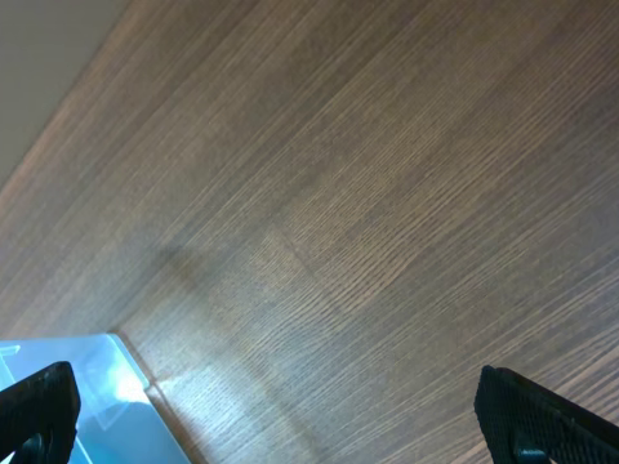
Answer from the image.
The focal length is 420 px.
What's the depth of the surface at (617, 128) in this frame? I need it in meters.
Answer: 0.280 meters
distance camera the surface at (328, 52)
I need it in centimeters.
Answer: 35.2 centimeters
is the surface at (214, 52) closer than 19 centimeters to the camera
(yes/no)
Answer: no
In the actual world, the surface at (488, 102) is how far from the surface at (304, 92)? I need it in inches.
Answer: 5.7 inches
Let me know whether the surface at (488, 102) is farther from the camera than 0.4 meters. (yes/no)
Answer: no
